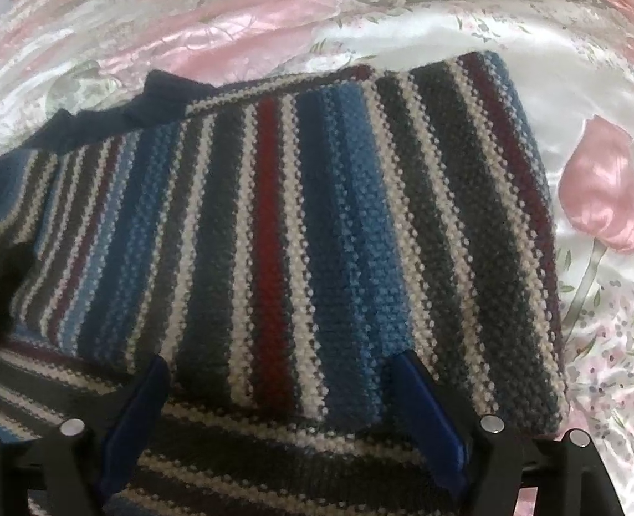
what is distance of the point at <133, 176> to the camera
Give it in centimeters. approximately 17.4 centimeters
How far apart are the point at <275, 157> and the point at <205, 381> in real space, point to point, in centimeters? approximately 10.4 centimeters
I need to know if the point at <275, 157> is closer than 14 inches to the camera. yes
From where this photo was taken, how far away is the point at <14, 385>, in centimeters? approximately 12.7 centimeters
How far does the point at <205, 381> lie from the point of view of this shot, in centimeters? approximately 11.7 centimeters
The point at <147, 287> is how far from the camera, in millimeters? approximately 142 millimeters
